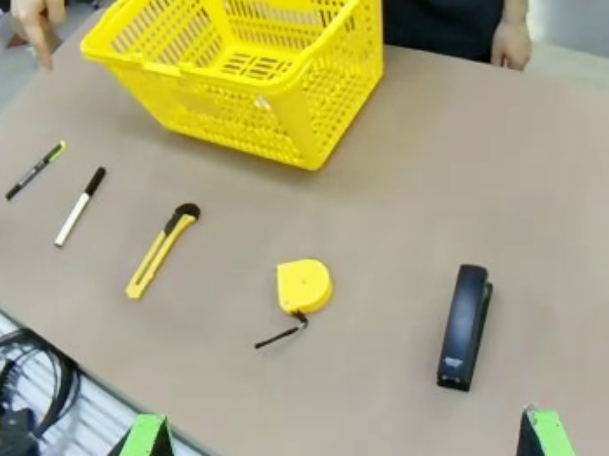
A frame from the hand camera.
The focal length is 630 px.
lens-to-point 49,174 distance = 37.6 in.
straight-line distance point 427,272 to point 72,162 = 23.4 in.
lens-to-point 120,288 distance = 30.6 in.
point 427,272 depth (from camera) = 26.3 in.
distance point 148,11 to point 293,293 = 18.9 in.
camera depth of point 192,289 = 29.3 in.
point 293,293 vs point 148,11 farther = Point 148,11.
